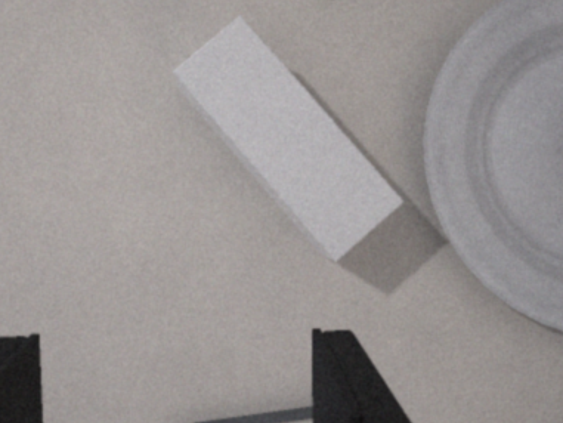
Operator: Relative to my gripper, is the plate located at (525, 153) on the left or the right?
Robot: Right.
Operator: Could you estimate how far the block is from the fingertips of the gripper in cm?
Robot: Approx. 22.6cm.
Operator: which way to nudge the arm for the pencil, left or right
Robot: Right.
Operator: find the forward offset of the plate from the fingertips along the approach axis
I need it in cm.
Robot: Approx. 26.7cm.
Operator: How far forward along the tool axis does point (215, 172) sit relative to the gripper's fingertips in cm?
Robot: Approx. 26.9cm.
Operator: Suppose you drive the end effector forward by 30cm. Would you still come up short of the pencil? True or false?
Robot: False.
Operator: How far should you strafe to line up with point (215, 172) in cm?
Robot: 0.3cm to the right.
